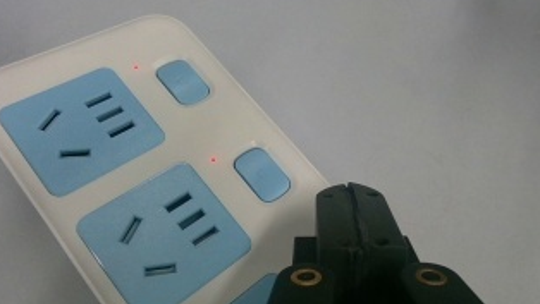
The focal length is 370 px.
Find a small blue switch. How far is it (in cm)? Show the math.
Location: (179, 78)
Opposite edges: (170, 93), (195, 71)
Apparent size = sqrt((195 - 170)^2 + (93 - 71)^2) = 33 px
True size: about 1.2 cm
Distance from the camera = focal length * true size / apparent size = 370 * 1.2 / 33 = 13.5 cm
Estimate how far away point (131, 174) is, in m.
0.107
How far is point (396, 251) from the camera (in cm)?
7.9
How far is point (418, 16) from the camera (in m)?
0.209
